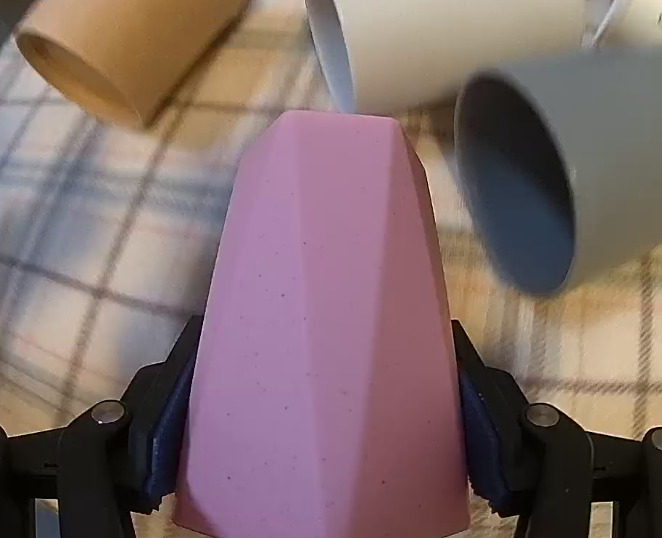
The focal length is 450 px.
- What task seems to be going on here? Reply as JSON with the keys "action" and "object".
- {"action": "gripping", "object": "pink faceted cup"}
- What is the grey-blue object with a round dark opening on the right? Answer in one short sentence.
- It looks like a cup lying on its side.
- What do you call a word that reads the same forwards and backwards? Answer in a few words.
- A palindrome
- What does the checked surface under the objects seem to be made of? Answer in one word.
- Fabric
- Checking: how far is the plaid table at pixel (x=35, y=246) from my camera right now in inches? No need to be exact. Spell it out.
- seven inches
